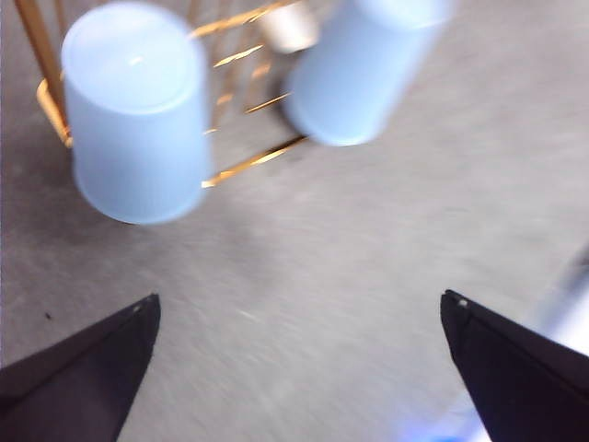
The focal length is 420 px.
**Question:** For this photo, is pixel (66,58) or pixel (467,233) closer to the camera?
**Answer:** pixel (66,58)

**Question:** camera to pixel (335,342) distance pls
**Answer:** 12.9 in

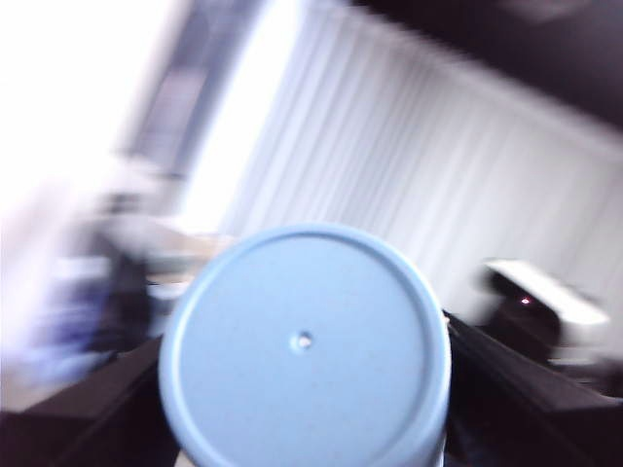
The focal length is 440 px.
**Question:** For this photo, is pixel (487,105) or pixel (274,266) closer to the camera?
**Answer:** pixel (274,266)

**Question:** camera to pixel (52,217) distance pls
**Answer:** 47.8 in

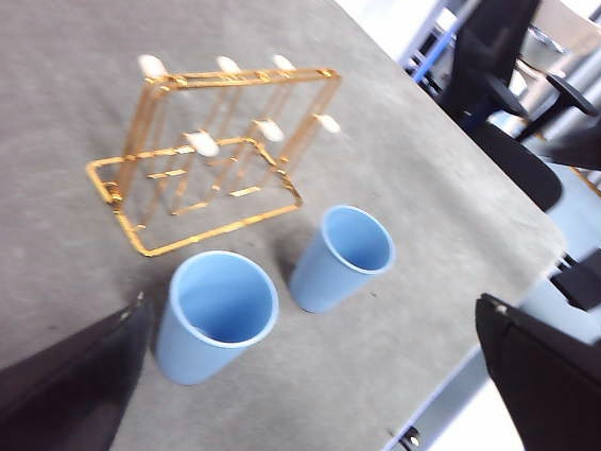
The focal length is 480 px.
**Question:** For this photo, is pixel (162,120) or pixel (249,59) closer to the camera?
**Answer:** pixel (162,120)

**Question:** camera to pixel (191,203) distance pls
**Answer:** 21.9 in

